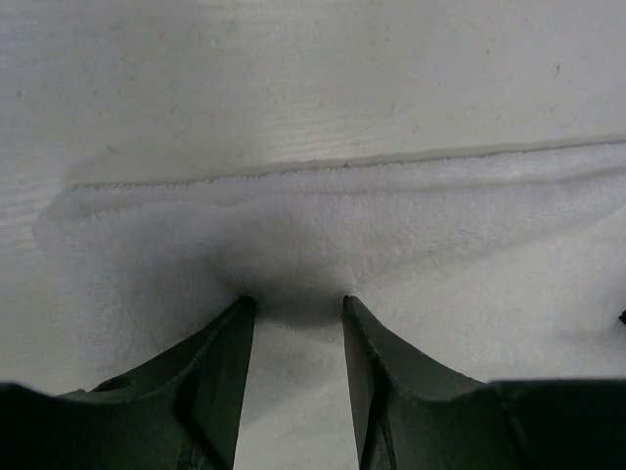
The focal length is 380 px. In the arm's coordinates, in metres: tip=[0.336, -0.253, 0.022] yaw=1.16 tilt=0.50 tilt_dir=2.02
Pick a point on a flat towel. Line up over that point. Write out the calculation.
Flat towel: at (411, 246)
Going straight down, the gripper lands at: (293, 291)
Offset right in the picture ≈ 0.051 m
Offset up in the picture ≈ 0.013 m
Picture right, in the arm's axes = (cos(yaw), sin(yaw)) = (cos(1.16), sin(1.16)) = (0.399, 0.917)
Picture up, in the arm's axes = (-sin(yaw), cos(yaw)) = (-0.917, 0.399)
Move = offset right * picture right + offset up * picture up = 0.051 * (0.399, 0.917) + 0.013 * (-0.917, 0.399) = (0.008, 0.052) m
Goal = tip + move = (0.336, -0.253) + (0.008, 0.052) = (0.344, -0.201) m
Distance to move = sqrt(0.008^2 + 0.052^2) = 0.053 m
Already lined up (within 0.02 m)? 0.053 >= 0.02, so no
